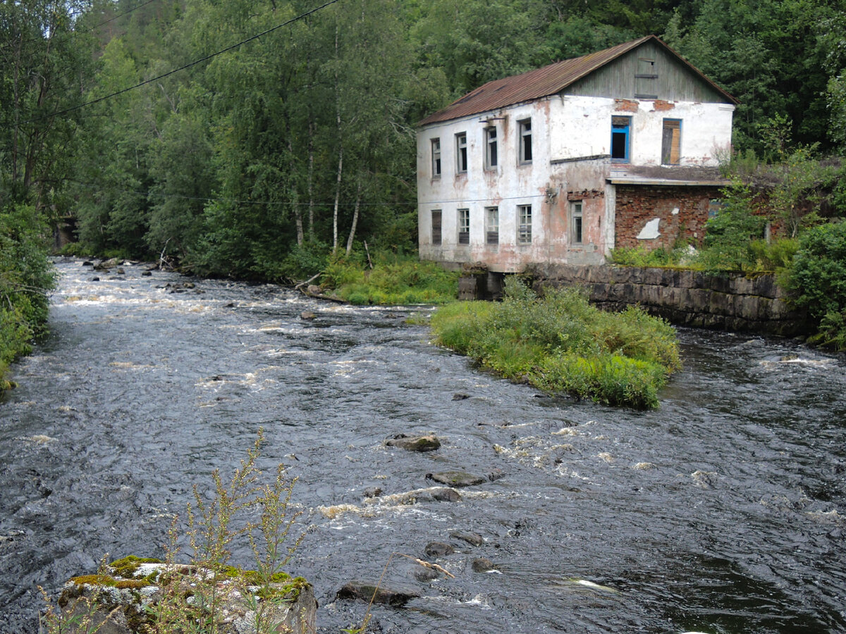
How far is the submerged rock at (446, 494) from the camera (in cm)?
921.9
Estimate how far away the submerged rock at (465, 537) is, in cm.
797.7
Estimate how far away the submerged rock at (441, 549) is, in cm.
764.5
